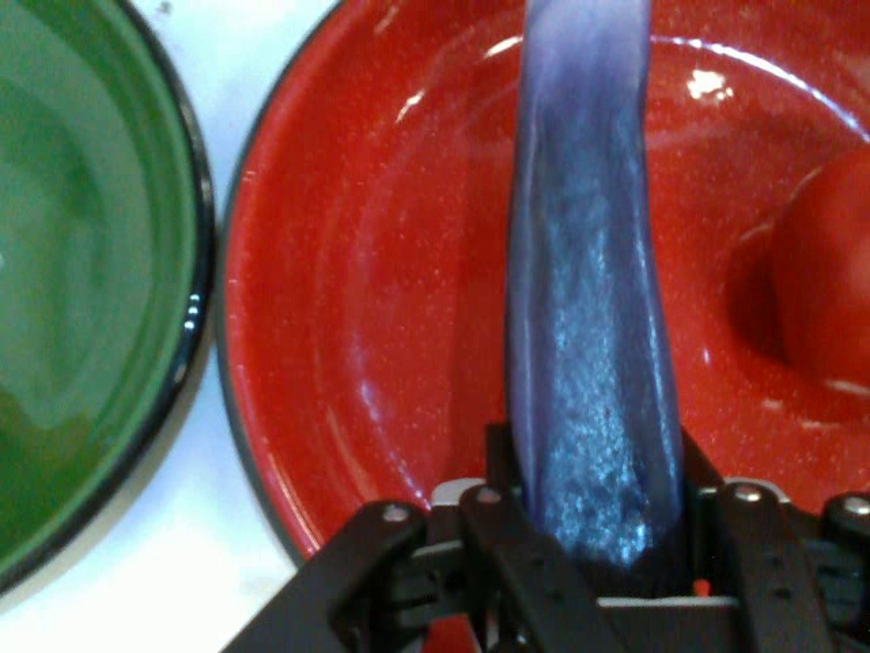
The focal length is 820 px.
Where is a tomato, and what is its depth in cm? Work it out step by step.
Pixel: (820, 257)
Endpoints: (820, 169), (820, 378)
Size in the image = 378 - 169 = 209 px
Real size ≈ 5.5 cm
Distance from the camera = focal length · real size / size in the image = 820 · 5.5 / 209 = 21.6 cm
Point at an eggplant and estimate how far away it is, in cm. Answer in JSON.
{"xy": [593, 414], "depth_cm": 15.8}
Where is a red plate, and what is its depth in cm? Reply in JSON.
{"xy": [363, 278], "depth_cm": 25.1}
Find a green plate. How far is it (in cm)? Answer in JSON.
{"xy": [106, 221], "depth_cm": 25.1}
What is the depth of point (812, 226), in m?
0.21
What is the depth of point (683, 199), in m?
0.26
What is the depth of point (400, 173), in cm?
25.7
